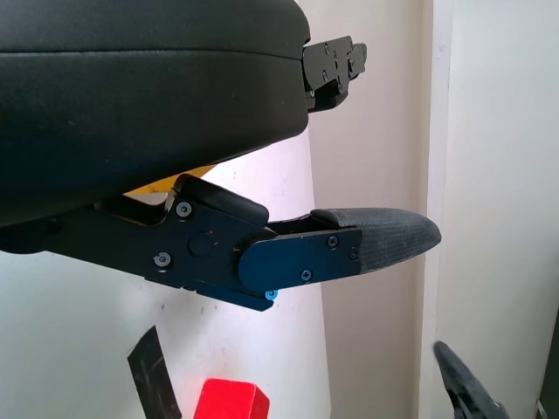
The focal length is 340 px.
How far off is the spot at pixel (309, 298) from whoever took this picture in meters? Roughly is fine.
0.62 meters.
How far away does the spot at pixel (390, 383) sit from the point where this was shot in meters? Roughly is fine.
0.78 meters.
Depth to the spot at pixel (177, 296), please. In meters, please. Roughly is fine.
0.24 meters.
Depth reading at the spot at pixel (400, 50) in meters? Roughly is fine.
0.53 meters.
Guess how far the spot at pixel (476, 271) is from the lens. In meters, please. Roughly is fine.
0.63 meters.
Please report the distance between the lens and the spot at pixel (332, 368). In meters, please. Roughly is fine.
0.79 meters.
